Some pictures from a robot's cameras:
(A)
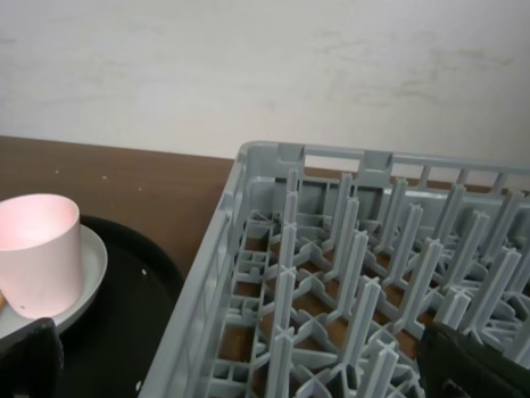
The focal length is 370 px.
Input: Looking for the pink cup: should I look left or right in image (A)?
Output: Left.
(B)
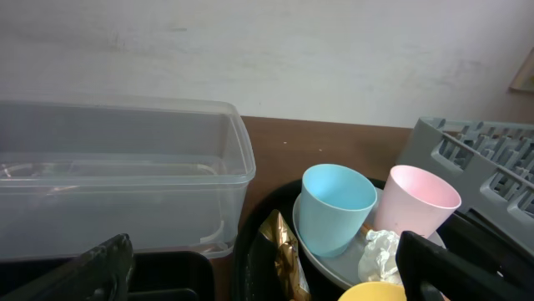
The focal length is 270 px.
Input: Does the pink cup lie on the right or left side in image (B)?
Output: Right.
